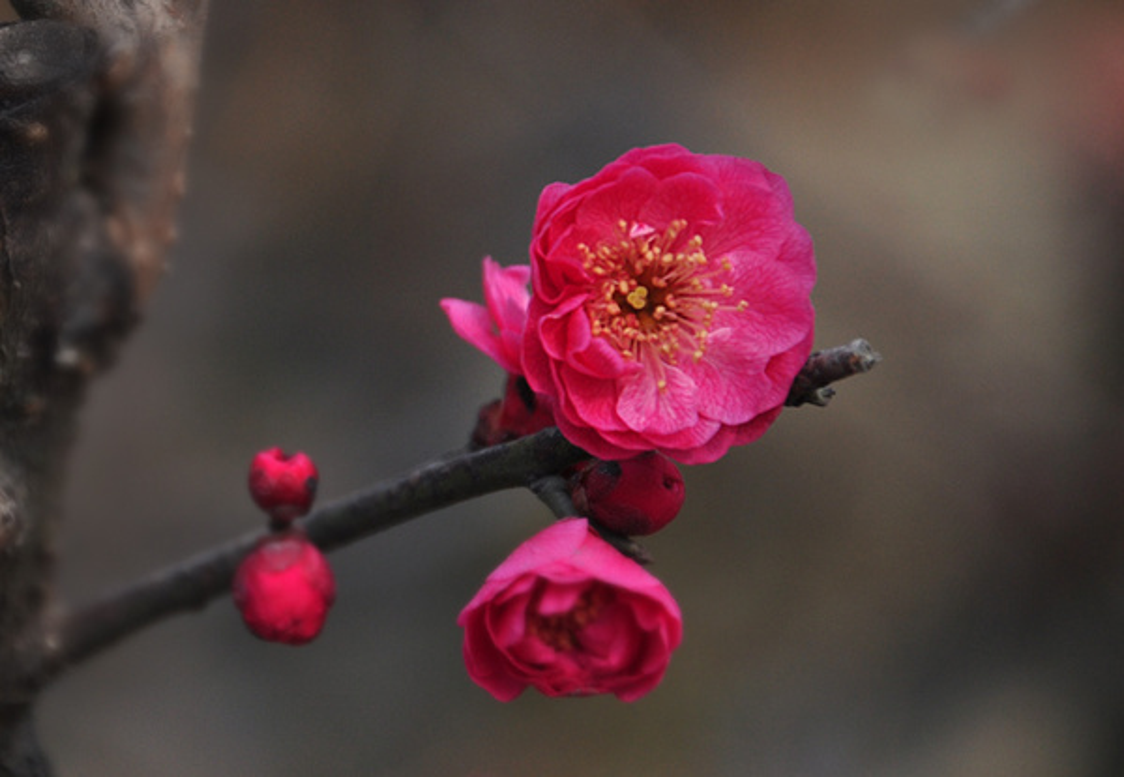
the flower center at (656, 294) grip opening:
0.5 inches
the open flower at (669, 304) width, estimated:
1.0 inches
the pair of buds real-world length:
0.7 inches
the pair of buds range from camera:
5.4 inches
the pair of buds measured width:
0.3 inches
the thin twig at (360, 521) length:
3.4 inches
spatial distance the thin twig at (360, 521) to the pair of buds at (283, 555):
0.3 inches
